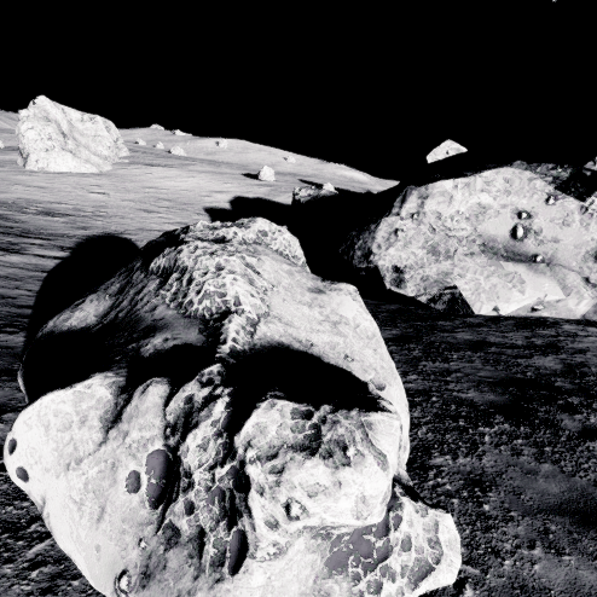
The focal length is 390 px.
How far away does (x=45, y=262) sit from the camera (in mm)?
15308

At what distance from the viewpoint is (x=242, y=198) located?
39.3 meters

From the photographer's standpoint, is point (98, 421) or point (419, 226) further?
point (419, 226)

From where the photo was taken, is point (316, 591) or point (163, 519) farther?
point (163, 519)

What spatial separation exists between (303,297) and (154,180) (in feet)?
134

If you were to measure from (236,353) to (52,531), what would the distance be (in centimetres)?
190

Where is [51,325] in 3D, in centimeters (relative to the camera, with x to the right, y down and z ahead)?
(-342, 37, 524)

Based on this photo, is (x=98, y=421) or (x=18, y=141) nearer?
(x=98, y=421)

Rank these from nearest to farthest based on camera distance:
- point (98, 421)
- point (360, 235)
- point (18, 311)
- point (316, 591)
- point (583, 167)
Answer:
point (316, 591) < point (98, 421) < point (18, 311) < point (583, 167) < point (360, 235)

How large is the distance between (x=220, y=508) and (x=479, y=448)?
4715 mm

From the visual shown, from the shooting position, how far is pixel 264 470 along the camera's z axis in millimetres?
2133

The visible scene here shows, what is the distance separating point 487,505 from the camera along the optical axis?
4534 millimetres

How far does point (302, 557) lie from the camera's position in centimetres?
223

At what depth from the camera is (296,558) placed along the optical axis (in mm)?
2207

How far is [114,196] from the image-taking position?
33053 millimetres

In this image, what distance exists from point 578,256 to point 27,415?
47.7 ft

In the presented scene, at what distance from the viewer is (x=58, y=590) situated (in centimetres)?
280

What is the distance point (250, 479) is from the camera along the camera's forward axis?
85.4 inches

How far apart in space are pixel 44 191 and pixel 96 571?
35.1m

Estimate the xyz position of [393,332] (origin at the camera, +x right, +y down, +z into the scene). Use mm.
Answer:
(2812, 1011, 11637)

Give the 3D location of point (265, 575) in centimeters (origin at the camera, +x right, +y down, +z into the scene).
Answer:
(-19, 153, 215)

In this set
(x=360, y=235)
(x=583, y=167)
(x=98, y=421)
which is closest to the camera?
(x=98, y=421)

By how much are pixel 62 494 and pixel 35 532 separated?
80 centimetres
